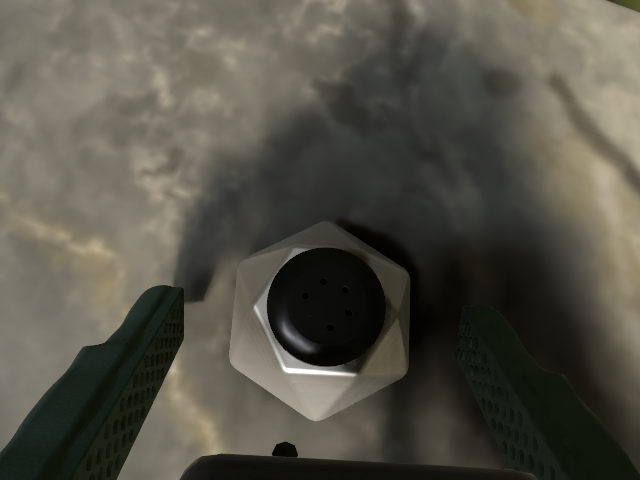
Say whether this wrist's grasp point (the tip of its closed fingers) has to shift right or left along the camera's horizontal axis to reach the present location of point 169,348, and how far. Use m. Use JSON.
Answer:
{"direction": "left", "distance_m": 0.040}

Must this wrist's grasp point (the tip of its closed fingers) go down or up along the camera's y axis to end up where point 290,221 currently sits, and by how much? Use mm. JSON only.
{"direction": "up", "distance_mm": 30}

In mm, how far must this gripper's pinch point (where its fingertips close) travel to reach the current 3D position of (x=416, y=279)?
42

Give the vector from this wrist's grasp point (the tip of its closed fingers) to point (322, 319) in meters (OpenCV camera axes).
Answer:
(0.000, -0.004, -0.023)

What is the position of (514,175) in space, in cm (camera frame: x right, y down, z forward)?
(7.0, -2.3, 20.3)

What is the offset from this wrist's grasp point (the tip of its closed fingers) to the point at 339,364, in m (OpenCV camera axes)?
(0.004, 0.008, -0.024)

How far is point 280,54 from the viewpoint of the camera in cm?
21.0

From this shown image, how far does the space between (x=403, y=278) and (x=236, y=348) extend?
54mm

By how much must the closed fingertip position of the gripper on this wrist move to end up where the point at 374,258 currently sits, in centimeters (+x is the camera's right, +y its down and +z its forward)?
(1.5, -1.9, -0.6)

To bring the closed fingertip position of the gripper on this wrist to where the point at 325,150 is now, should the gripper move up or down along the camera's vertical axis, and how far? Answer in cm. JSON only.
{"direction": "up", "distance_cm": 5.6}

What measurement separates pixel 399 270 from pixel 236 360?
2.18 inches

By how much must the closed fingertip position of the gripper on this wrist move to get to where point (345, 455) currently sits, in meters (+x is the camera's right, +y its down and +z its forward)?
(0.007, 0.043, 0.010)

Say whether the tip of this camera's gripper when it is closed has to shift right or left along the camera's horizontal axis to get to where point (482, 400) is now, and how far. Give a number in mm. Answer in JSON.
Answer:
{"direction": "right", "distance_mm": 40}

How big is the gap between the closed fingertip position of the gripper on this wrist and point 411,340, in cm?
3.7

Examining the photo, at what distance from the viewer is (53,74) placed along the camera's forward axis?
0.20 metres

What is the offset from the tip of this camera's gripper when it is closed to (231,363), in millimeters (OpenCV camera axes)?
(-27, 13, 1)

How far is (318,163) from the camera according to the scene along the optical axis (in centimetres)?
20.0

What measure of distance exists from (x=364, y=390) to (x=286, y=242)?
0.05 metres

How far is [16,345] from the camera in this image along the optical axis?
0.18 metres

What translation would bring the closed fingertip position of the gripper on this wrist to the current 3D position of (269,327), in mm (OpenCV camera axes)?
(-14, -1, -15)
